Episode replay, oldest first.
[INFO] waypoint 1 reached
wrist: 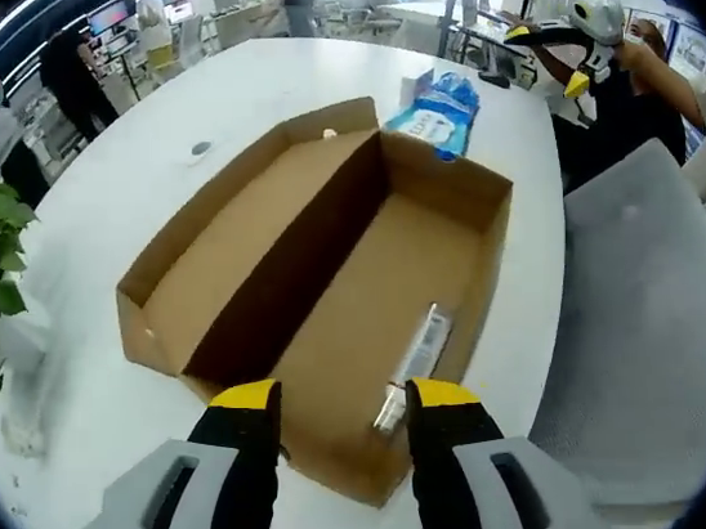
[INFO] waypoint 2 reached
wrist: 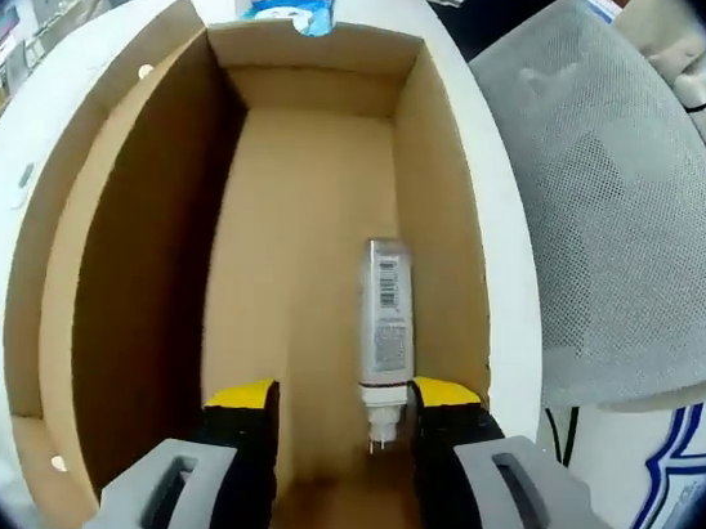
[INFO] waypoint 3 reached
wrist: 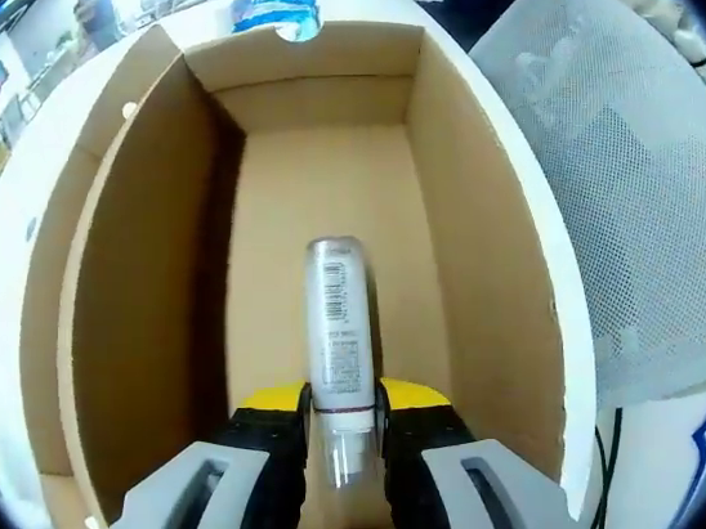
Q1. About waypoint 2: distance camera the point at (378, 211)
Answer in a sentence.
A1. It's roughly 189 mm from the lens.

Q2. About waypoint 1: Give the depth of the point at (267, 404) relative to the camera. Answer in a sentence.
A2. The point at (267, 404) sits about 86 mm away.

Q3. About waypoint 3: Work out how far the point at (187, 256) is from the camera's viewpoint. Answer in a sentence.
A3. Its depth is about 132 mm.

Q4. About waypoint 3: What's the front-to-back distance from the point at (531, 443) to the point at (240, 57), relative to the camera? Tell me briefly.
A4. Something like 56 mm.

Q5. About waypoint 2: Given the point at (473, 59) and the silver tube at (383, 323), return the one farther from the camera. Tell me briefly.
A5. The point at (473, 59).

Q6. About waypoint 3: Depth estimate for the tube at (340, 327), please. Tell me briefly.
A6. Roughly 110 mm.

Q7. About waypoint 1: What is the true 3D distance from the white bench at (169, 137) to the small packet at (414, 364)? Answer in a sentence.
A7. I get 599 mm.

